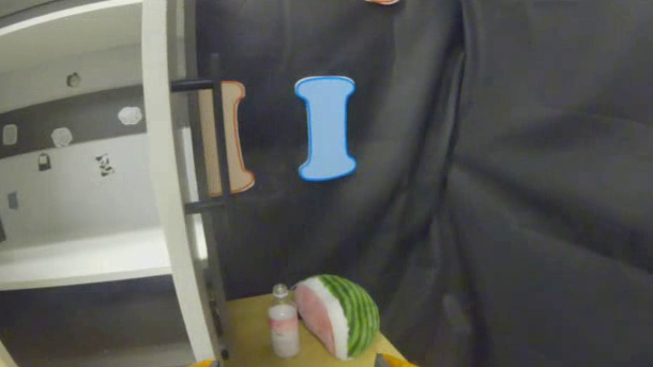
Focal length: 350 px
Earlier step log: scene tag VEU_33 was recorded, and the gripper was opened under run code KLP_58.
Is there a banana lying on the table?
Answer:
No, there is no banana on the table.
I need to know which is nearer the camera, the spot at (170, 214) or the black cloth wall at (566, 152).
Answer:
The spot at (170, 214)
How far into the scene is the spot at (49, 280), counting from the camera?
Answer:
19.5cm
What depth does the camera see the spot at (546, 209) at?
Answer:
38.2cm
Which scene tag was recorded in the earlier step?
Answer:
The scene tag recorded was VEU_33.
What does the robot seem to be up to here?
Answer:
Reaching toward items on a small table
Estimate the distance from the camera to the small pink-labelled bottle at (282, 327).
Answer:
35.1cm
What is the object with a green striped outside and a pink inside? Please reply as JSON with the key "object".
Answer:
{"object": "cut watermelon"}
